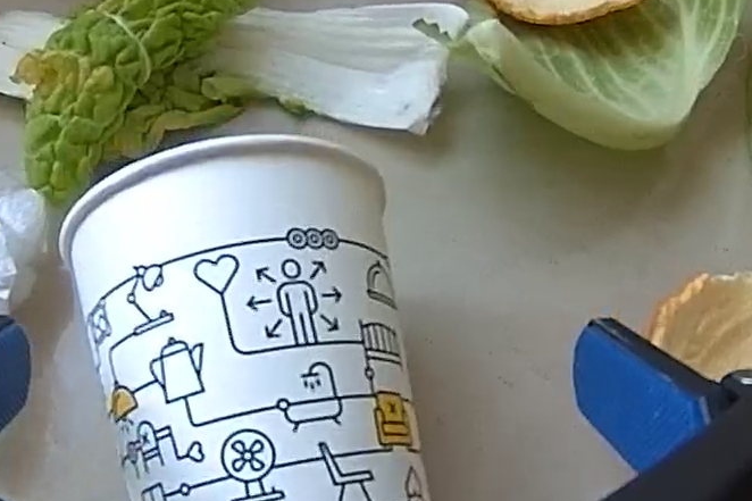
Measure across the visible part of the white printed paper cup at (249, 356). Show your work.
Real size ≈ 5.9 cm
Endpoints: (98, 379), (403, 334)
Size in pixels = √((403 - 98)² + (379 - 334)²) = 308 px
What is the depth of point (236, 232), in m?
0.15
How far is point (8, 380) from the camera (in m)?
0.13
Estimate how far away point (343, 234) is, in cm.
16.1
